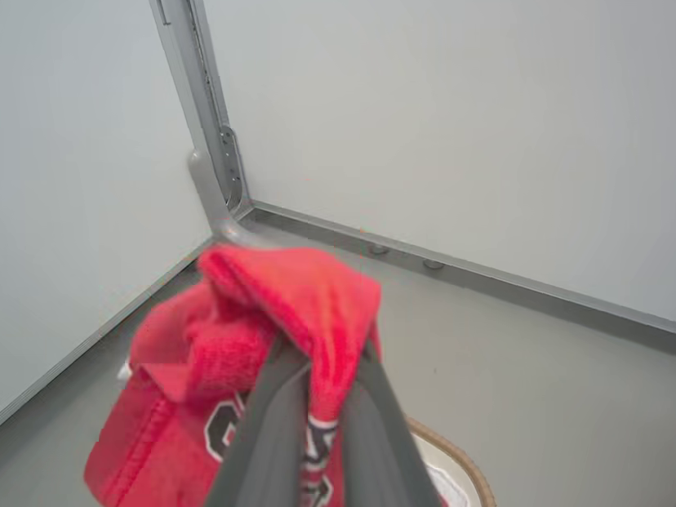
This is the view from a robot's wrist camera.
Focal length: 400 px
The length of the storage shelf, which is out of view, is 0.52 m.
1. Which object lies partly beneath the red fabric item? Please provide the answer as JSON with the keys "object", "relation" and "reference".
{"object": "round white item with a tan rim", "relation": "partly under", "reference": "red fabric item"}
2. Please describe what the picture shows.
The picture shows a red cloth item with black and white markings at a gripper's grey fingers, above a grey surface with a round, tan-rimmed white item and pale panels behind.
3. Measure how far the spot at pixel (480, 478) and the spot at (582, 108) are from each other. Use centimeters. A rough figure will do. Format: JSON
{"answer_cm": 40}
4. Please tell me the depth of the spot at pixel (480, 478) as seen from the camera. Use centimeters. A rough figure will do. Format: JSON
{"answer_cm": 35}
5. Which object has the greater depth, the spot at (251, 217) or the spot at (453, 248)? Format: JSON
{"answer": "spot at (251, 217)"}
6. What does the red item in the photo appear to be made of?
The red item appears to be made of soft fabric.
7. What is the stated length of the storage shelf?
It is 0.52 m.
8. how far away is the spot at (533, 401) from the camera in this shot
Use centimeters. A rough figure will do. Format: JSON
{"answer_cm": 55}
